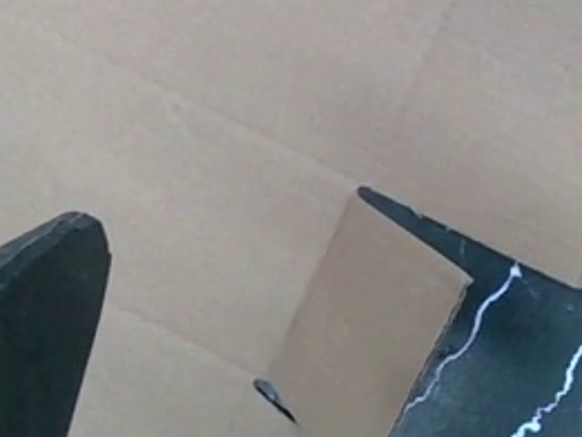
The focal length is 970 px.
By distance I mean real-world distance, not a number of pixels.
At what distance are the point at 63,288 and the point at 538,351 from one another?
0.148 meters

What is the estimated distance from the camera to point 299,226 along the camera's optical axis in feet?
0.849

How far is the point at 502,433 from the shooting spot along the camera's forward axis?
252 millimetres

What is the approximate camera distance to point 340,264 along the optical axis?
0.844ft

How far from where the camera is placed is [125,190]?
26.9cm

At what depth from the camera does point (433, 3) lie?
24.6 centimetres

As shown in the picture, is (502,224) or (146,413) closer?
(502,224)

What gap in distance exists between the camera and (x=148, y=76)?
26.5 centimetres

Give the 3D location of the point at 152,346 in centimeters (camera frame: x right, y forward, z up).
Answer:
(-3.6, 27.1, -3.4)

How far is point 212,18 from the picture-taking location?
26.0 cm

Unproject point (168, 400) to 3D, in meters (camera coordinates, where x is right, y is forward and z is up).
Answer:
(-0.032, 0.271, -0.048)

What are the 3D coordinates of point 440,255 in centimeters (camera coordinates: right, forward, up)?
(3.9, 25.1, -0.9)

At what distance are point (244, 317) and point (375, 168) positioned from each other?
2.10 inches

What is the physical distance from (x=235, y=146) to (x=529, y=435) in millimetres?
108

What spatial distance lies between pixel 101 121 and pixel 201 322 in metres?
0.061

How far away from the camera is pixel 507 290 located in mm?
249

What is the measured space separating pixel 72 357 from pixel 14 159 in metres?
0.145

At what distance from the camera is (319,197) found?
257 mm

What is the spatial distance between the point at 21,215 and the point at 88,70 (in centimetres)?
4.4
